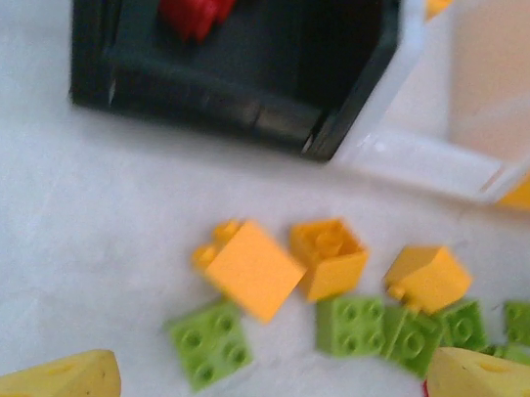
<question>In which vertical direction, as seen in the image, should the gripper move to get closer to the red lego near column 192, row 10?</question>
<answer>up</answer>
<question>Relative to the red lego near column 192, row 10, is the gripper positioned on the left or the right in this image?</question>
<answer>right</answer>
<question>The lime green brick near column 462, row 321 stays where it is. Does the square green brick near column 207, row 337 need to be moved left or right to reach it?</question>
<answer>right</answer>
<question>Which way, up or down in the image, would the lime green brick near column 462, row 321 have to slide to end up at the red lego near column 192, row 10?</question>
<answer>up</answer>
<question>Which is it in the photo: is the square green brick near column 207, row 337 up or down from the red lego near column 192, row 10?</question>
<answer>down</answer>
